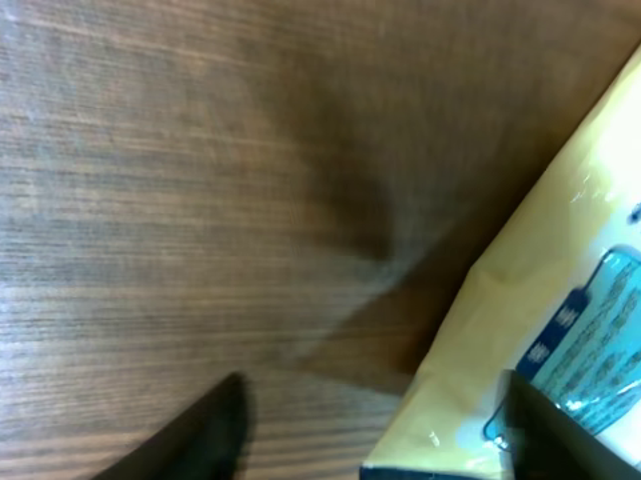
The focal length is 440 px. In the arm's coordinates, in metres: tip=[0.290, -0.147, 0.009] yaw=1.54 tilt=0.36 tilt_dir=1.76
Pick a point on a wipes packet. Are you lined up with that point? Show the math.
Wipes packet: pixel (632, 282)
Going straight down, the gripper lands at: (341, 335)
Error right in the image ≈ 0.064 m
Error up in the image ≈ 0.019 m
Image right, in the arm's axes = (cos(yaw), sin(yaw)) = (cos(1.54), sin(1.54)) = (0.031, 1.000)
Image up, in the arm's axes = (-sin(yaw), cos(yaw)) = (-1.000, 0.031)
Move = error right · image right + error up · image up = 0.064 · (0.031, 1.000) + 0.019 · (-1.000, 0.031) = (-0.017, 0.065) m
Target = tip + move = (0.290, -0.147) + (-0.017, 0.065) = (0.273, -0.082) m
Length of the move = √((-0.017)² + 0.065²) = 0.067 m
Lined up (within 0.02 m)? 0.067 ≥ 0.02, so no
